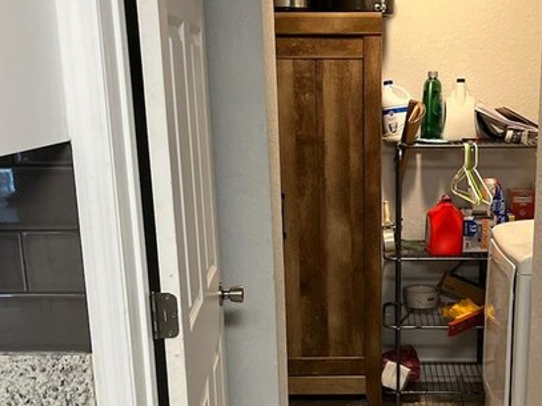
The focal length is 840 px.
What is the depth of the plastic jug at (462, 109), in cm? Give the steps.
Edges: (460, 77), (460, 141)
Real size ≈ 28.6 cm
Size in the image = 141 - 77 = 64 px
Distance = focal length × real size / size in the image = 840 × 28.6 / 64 = 375.4 cm
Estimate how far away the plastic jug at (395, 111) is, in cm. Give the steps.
Edges: (392, 80), (390, 141)
Real size ≈ 26.2 cm
Size in the image = √((392 - 390)² + (141 - 80)²) = 61 px
Distance = focal length × real size / size in the image = 840 × 26.2 / 61 = 360.8 cm
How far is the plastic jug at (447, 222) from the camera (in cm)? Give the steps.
Edges: (445, 196), (444, 257)
Real size ≈ 27.0 cm
Size in the image = √((445 - 444)² + (257 - 196)²) = 61 px
Distance = focal length × real size / size in the image = 840 × 27.0 / 61 = 371.8 cm
